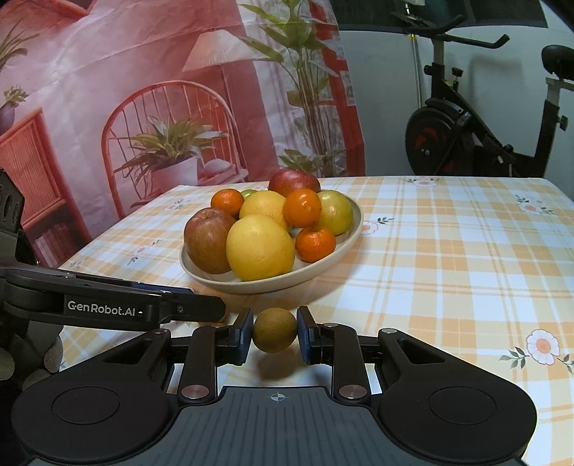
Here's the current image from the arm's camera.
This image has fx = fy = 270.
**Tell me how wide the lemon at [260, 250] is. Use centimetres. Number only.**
5.5

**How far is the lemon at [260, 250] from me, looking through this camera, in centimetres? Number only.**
20.5

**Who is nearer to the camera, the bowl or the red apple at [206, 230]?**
bowl

